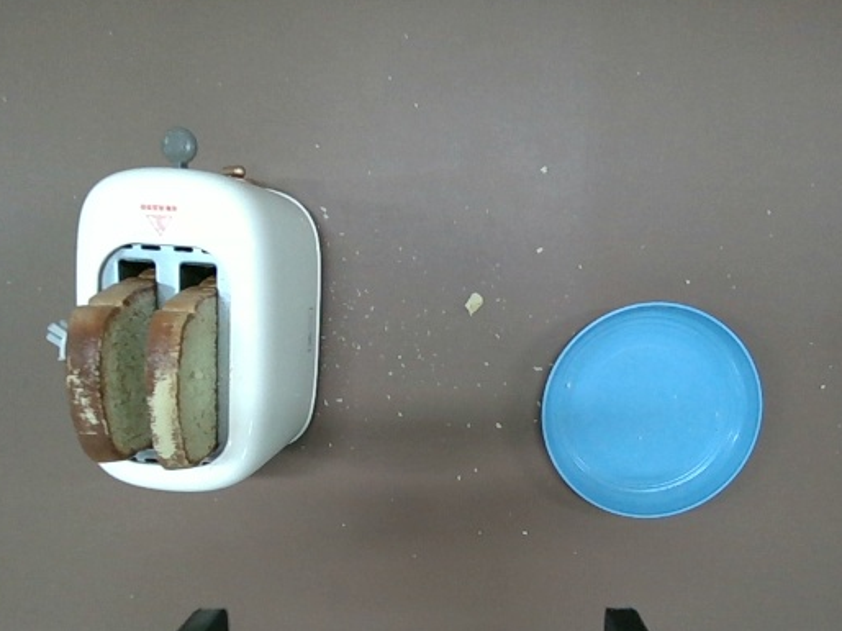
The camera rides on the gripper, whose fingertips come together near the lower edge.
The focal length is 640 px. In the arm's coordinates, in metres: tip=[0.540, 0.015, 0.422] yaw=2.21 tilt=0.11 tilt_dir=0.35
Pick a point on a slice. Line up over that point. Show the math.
Slice: at (105, 326)
Spot straight below the gripper: (463, 358)
Error right in the picture ≈ -0.199 m
Error up in the picture ≈ 0.057 m
Picture right, in the arm's axes = (cos(yaw), sin(yaw)) = (cos(2.21), sin(2.21)) = (-0.597, 0.803)
Picture up, in the arm's axes = (-sin(yaw), cos(yaw)) = (-0.803, -0.597)
Move = error right × picture right + error up × picture up = -0.199 × (-0.597, 0.803) + 0.057 × (-0.803, -0.597) = (0.073, -0.194) m
New position = tip + move = (0.540, 0.015) + (0.073, -0.194) = (0.613, -0.179) m
Length of the move = √(0.073² + (-0.194)²) = 0.207 m
Lined up already (within 0.02 m)? 0.207 ≥ 0.02, so no
